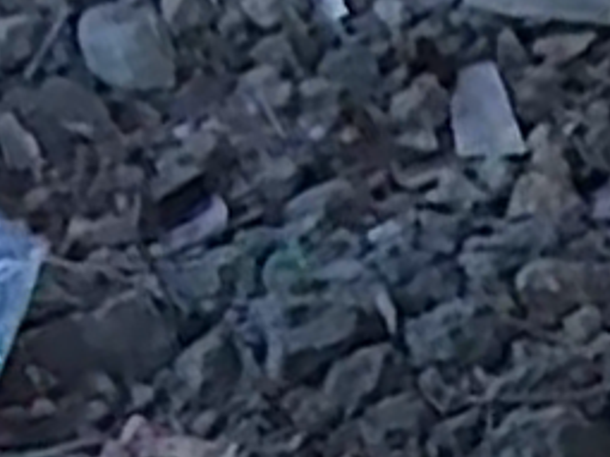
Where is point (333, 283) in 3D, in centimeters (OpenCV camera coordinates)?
(2.2, 4.3, 132.4)

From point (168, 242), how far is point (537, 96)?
0.400 m

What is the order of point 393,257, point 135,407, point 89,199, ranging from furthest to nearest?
point 89,199
point 393,257
point 135,407

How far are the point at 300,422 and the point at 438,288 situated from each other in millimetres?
186

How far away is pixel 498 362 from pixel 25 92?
673 millimetres

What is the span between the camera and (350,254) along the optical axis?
136.7 centimetres

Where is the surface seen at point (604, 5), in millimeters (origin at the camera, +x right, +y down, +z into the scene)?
(291, -216, 1690)

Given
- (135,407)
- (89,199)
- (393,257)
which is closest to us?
(135,407)

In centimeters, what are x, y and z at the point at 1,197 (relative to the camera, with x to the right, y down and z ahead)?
(-27.5, -2.8, 156.0)

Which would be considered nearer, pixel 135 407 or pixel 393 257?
pixel 135 407

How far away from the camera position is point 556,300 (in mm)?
1283

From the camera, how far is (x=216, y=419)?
1.212 m

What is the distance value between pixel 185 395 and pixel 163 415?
0.075 feet

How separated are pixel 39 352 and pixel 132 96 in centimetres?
48.2

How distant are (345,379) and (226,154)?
38.1 centimetres

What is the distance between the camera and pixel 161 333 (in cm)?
128.2

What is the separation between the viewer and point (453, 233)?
1.397 meters

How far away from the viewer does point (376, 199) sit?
1.438 m

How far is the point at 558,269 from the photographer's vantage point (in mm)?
1321

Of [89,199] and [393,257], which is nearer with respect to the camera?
[393,257]

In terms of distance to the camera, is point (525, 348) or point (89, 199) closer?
point (525, 348)

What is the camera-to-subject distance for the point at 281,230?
4.601 ft

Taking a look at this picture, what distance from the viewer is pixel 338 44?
1.696 meters
